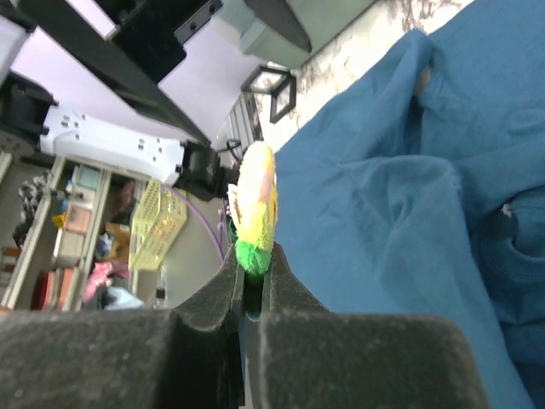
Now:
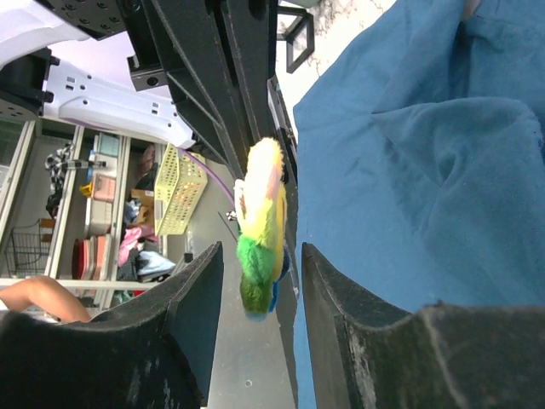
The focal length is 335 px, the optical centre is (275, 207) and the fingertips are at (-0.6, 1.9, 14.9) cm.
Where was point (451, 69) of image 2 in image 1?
[407, 132]
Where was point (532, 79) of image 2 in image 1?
[468, 145]
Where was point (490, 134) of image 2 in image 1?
[427, 184]
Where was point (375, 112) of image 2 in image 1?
[342, 161]
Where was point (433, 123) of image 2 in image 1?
[387, 174]
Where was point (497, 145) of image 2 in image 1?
[431, 193]
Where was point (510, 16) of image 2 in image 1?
[451, 95]
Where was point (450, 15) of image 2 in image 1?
[404, 90]
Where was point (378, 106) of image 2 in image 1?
[345, 157]
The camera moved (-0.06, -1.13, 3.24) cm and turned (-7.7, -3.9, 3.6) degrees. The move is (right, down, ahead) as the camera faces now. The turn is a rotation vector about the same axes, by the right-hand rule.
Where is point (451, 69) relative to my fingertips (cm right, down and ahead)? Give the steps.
Match in image 1: (407, 132)
Lens distortion: small, but the point shifts too little to triangulate reliably
Depth by eye ~ 27.7 cm
Right of the camera ~ 14.8 cm
Down from the camera ~ -11.5 cm
From the fingertips = (right, down, depth) - fingertips = (14.8, -11.5, 27.7) - (-0.6, 1.9, 14.9) = (15.4, -13.4, 12.8) cm
Between the fingers? no
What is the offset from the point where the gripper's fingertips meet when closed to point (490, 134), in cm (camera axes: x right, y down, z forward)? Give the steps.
Match in image 1: (427, 184)
Lens distortion: small, but the point shifts too little to triangulate reliably
Depth by eye ~ 16.9 cm
Right of the camera ~ 11.0 cm
Down from the camera ~ -3.7 cm
From the fingertips = (right, down, depth) - fingertips = (11.0, -3.7, 16.9) - (-0.6, 1.9, 14.9) = (11.6, -5.6, 2.0) cm
Between the fingers? no
